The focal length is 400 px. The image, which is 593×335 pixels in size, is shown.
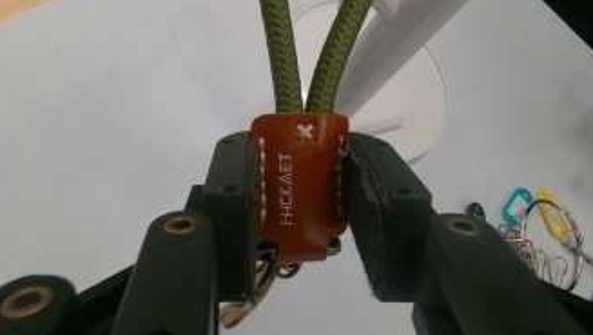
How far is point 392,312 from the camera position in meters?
0.301

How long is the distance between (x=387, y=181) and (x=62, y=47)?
0.953 ft

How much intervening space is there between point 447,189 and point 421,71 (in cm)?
11.5

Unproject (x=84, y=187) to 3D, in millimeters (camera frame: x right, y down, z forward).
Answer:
(-142, 13, 255)

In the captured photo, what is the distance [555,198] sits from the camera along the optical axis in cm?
40.4

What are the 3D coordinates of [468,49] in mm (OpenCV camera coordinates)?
(185, -127, 434)

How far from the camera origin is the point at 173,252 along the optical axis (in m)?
0.066

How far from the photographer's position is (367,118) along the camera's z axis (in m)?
0.342

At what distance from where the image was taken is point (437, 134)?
1.181 feet

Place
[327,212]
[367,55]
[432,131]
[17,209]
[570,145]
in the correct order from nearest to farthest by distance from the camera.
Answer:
[327,212] < [367,55] < [17,209] < [432,131] < [570,145]

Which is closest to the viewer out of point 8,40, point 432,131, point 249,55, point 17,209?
point 17,209

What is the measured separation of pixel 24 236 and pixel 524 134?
45.2 centimetres

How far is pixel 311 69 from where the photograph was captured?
349 mm

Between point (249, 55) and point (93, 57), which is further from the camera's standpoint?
point (249, 55)

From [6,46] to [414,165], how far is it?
33.3 cm

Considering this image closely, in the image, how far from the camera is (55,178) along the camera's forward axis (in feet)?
0.822

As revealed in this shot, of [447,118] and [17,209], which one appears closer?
[17,209]

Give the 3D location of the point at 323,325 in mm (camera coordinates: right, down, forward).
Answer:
(19, 112, 280)

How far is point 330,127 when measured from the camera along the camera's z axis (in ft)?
0.330

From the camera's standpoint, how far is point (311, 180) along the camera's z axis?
0.331ft

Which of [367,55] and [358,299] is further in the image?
[358,299]

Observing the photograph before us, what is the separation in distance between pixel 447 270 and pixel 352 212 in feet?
0.111

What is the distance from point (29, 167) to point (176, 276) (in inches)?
9.58
